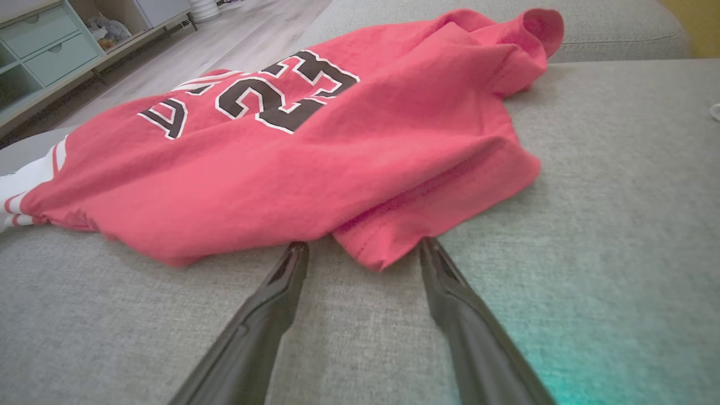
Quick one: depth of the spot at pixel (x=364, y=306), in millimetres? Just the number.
92

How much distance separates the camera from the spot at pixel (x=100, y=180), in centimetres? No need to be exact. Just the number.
16

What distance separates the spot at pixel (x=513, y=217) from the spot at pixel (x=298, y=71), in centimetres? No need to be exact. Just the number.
18

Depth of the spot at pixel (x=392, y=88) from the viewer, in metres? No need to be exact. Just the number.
0.12

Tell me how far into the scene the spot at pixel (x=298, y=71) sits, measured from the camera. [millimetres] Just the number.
204

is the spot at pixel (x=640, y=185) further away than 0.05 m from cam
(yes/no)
Yes

